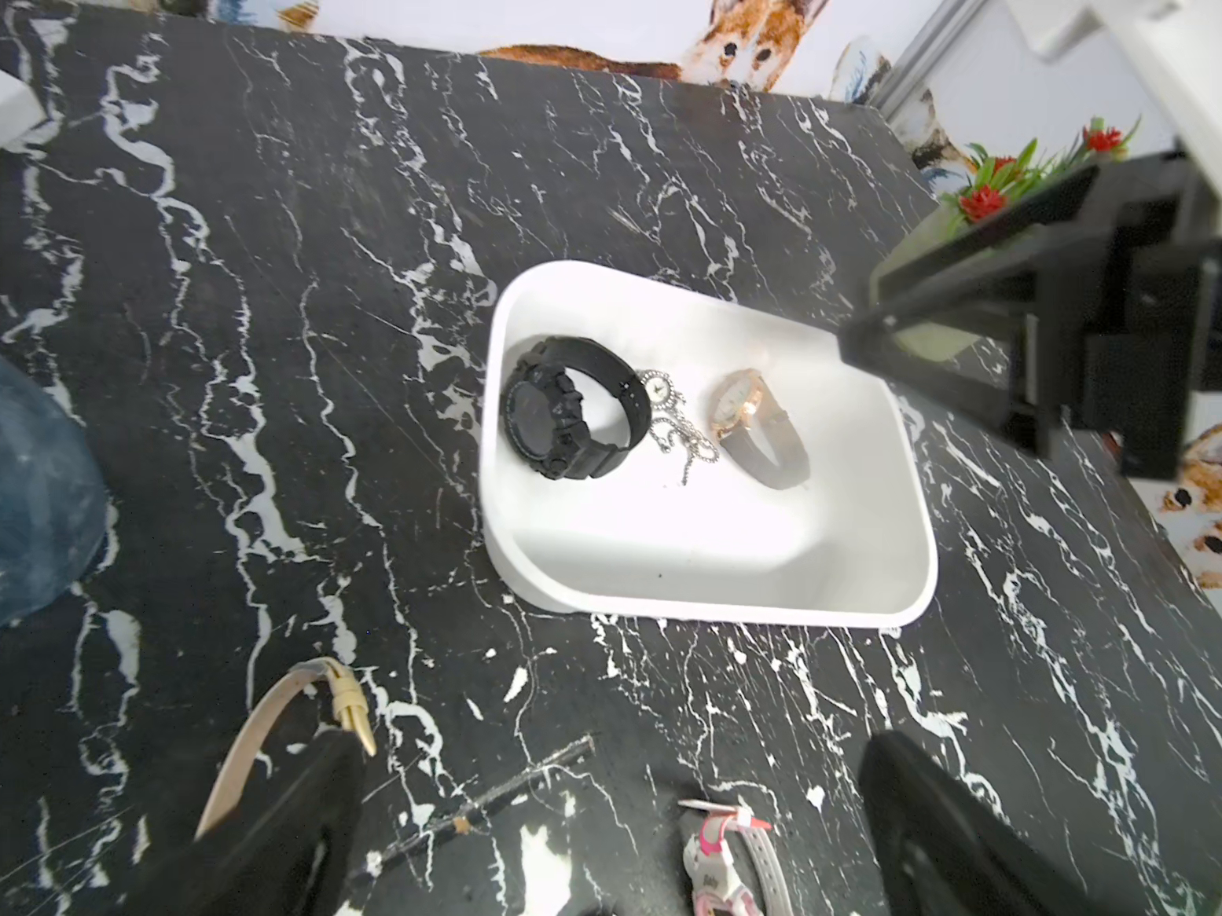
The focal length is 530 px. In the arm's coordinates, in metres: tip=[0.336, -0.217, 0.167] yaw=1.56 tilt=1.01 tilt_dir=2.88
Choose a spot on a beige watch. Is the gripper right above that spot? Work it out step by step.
Beige watch: pixel (743, 397)
Where the gripper would land: (479, 759)
Gap right in the picture ≈ 0.132 m
Gap up in the picture ≈ 0.182 m
Picture right, in the arm's axes = (cos(yaw), sin(yaw)) = (cos(1.56), sin(1.56)) = (0.011, 1.000)
Picture up, in the arm's axes = (-sin(yaw), cos(yaw)) = (-1.000, 0.011)
Move = gap right × picture right + gap up × picture up = 0.132 × (0.011, 1.000) + 0.182 × (-1.000, 0.011) = (-0.181, 0.134) m
New position = tip + move = (0.336, -0.217) + (-0.181, 0.134) = (0.155, -0.083) m
Distance to move = √((-0.181)² + 0.134²) = 0.225 m
Lined up (within 0.02 m)? 0.225 ≥ 0.02, so no
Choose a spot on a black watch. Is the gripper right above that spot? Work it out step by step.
Black watch: pixel (549, 437)
Where the gripper would land: (479, 759)
Gap right in the picture ≈ 0.011 m
Gap up in the picture ≈ 0.126 m
Picture right, in the arm's axes = (cos(yaw), sin(yaw)) = (cos(1.56), sin(1.56)) = (0.011, 1.000)
Picture up, in the arm's axes = (-sin(yaw), cos(yaw)) = (-1.000, 0.011)
Move = gap right × picture right + gap up × picture up = 0.011 × (0.011, 1.000) + 0.126 × (-1.000, 0.011) = (-0.126, 0.012) m
New position = tip + move = (0.336, -0.217) + (-0.126, 0.012) = (0.210, -0.205) m
Distance to move = √((-0.126)² + 0.012²) = 0.127 m
Lined up (within 0.02 m)? 0.127 ≥ 0.02, so no
